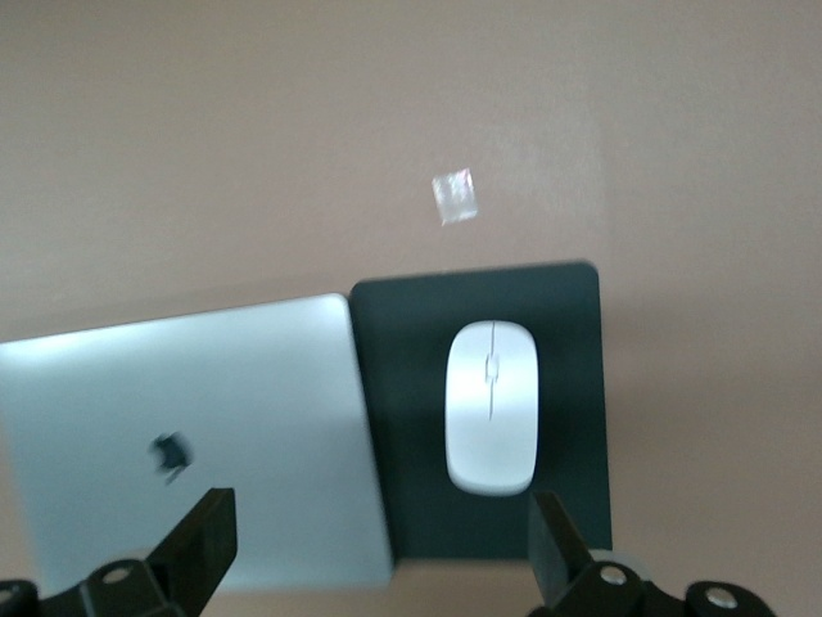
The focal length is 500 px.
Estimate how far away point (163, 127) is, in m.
0.34
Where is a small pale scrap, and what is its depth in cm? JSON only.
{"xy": [452, 197], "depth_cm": 31.7}
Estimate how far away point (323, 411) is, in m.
0.34
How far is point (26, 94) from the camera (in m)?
0.36
